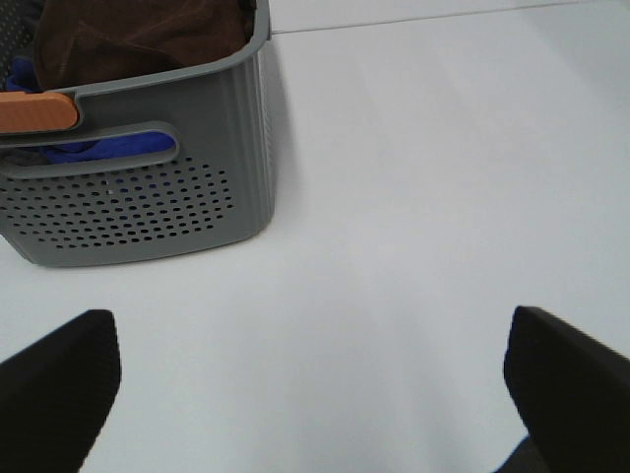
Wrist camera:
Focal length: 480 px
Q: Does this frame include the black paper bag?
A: No
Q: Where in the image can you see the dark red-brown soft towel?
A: <138, 33>
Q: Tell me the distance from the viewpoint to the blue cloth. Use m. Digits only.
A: 0.339
